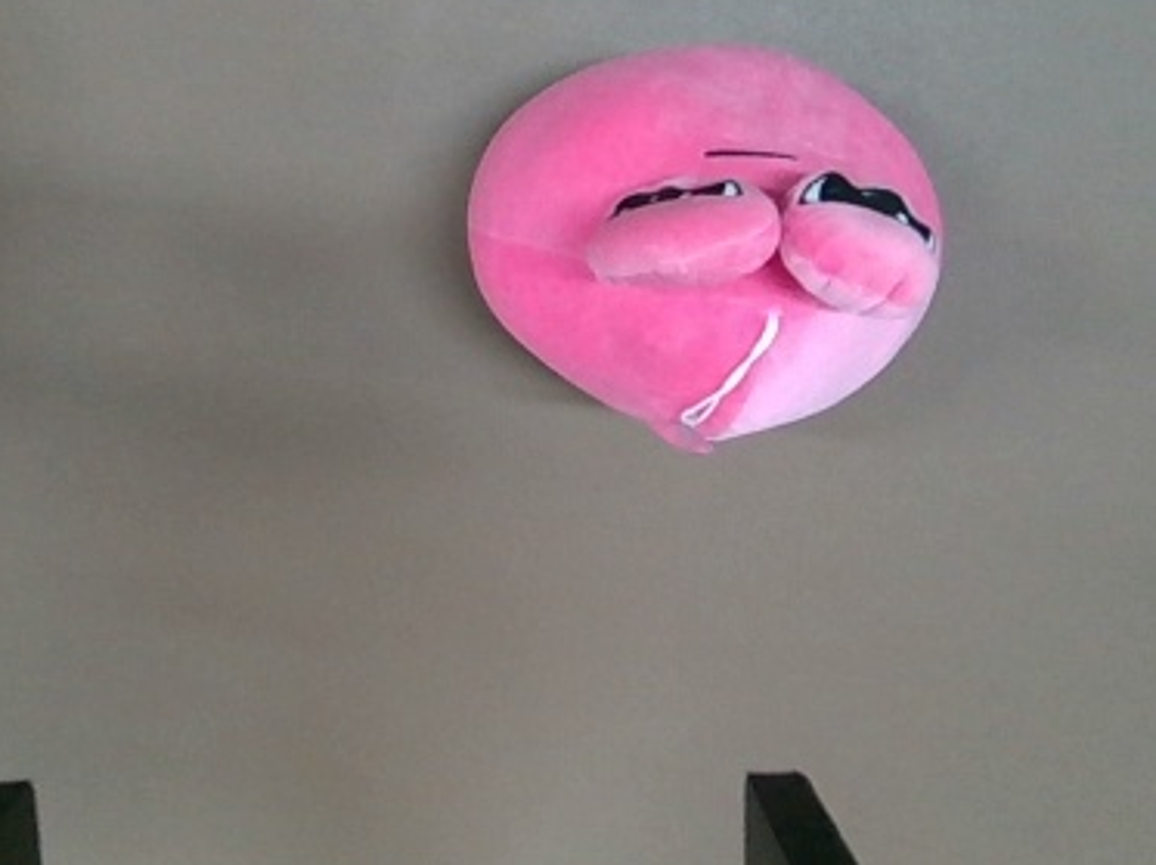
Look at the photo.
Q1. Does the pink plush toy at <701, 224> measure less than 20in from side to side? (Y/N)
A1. Y.

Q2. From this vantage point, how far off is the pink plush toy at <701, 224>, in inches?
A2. 15.1in.

